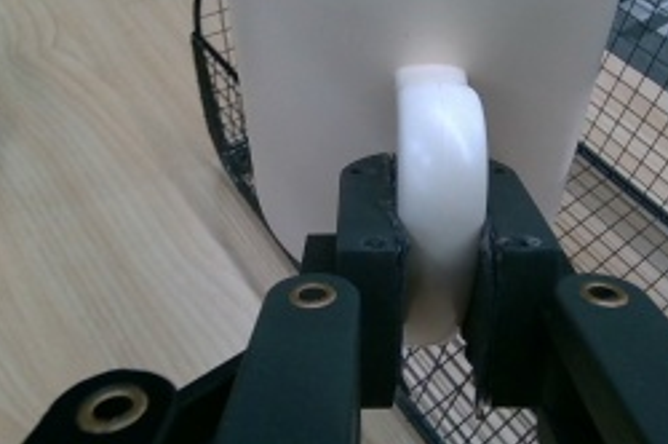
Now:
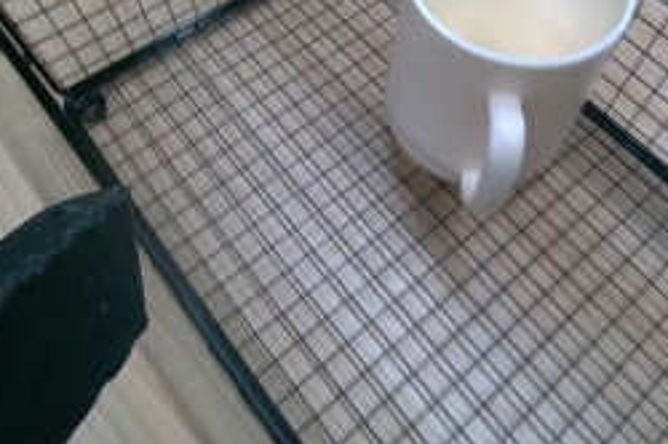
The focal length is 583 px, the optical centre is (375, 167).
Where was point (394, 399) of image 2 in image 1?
hidden
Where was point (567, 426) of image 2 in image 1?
hidden
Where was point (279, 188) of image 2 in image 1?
hidden
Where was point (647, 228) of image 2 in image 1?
out of view
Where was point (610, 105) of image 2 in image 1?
[648, 188]
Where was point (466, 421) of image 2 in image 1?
hidden
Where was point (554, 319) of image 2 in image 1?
hidden
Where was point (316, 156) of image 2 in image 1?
hidden
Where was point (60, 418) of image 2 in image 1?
on the gripper
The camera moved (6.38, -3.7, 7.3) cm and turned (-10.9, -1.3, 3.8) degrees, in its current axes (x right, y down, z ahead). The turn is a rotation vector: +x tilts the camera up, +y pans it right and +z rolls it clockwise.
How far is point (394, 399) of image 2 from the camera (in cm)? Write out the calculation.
In image 1: hidden, so can't triangulate
Depth by eye ≈ 22.2 cm
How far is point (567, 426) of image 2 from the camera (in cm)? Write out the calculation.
In image 1: hidden, so can't triangulate
Depth by eye ≈ 21.9 cm
